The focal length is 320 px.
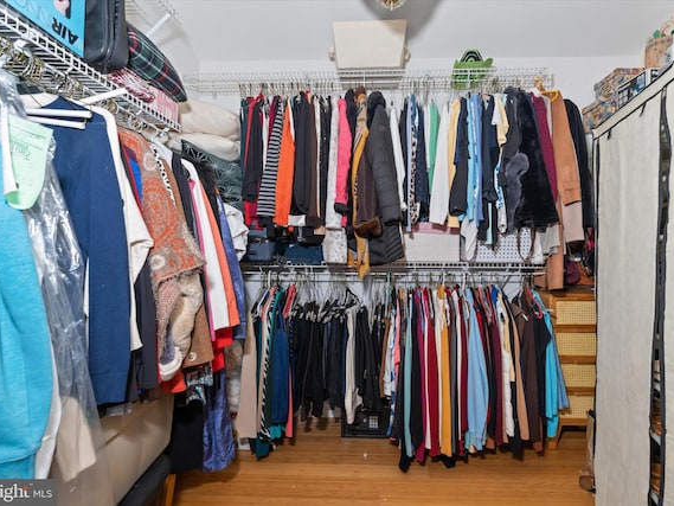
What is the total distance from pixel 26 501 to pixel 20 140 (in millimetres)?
666

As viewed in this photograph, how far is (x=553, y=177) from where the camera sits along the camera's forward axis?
1603 millimetres

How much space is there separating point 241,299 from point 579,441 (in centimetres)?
215

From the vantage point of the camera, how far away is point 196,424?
1.43m

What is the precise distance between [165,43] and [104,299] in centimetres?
175

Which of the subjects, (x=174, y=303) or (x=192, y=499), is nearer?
(x=174, y=303)

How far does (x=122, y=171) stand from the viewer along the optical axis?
34.7 inches

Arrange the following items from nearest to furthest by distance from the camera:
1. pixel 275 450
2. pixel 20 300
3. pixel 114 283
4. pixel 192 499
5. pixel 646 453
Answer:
1. pixel 20 300
2. pixel 114 283
3. pixel 646 453
4. pixel 192 499
5. pixel 275 450

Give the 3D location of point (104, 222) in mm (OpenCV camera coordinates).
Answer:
(-564, -75, 812)

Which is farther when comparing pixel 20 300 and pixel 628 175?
pixel 628 175

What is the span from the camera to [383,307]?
6.13 feet

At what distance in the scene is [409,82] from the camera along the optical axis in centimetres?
205

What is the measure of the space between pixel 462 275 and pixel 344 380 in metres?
1.02

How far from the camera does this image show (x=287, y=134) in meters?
1.71

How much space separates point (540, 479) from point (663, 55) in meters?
2.37

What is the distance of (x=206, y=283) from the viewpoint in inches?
46.1

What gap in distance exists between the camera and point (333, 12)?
71.2 inches

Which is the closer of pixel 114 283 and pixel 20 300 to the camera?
pixel 20 300

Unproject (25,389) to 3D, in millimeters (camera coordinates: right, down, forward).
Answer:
(-542, 238, 589)

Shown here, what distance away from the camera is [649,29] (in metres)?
1.79

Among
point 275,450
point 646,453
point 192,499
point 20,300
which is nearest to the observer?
point 20,300

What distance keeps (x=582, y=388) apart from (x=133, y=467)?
2160mm

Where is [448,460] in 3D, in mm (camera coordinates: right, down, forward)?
(608, 1124, 1697)
